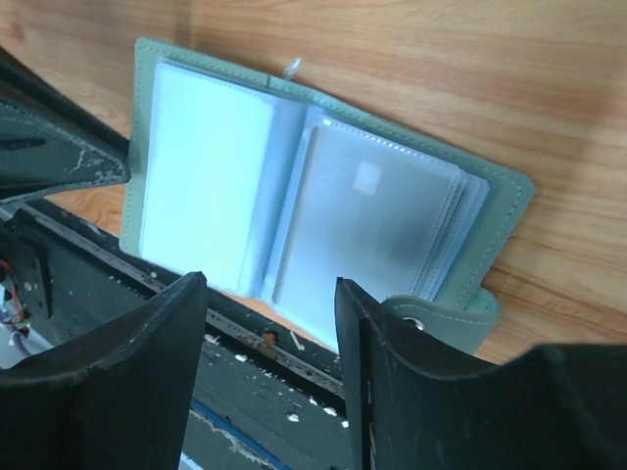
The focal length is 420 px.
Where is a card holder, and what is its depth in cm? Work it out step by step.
Location: (314, 217)
Opposite edges: (131, 140), (479, 281)
Size in pixels = sqrt((479 - 131)^2 + (281 - 140)^2) = 375 px
Real size ≈ 15.3 cm
Depth = focal length * real size / size in pixels = 420 * 15.3 / 375 = 17.1 cm
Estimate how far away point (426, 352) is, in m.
0.08
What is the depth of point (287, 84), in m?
0.16
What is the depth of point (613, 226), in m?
0.12
